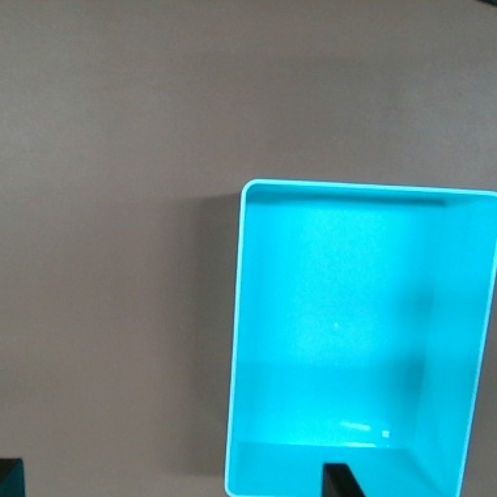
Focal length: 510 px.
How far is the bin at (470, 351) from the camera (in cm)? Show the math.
Actual size ≈ 25.8 cm
Edge pixels: (233, 337), (483, 352)
Size in pixels = √((483 - 233)² + (352 - 337)²) = 250 px
Distance from the camera = focal length · actual size / size in pixels = 510 · 25.8 / 250 = 52.6 cm
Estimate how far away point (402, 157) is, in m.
0.543
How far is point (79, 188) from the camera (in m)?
0.555
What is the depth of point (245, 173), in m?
0.549
